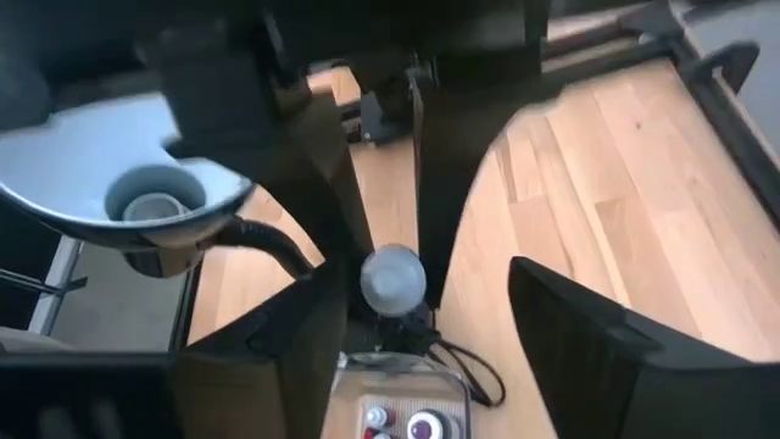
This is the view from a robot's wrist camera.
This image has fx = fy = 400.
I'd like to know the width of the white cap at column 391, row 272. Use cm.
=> 1.7
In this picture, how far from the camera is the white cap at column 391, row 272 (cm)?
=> 10.1
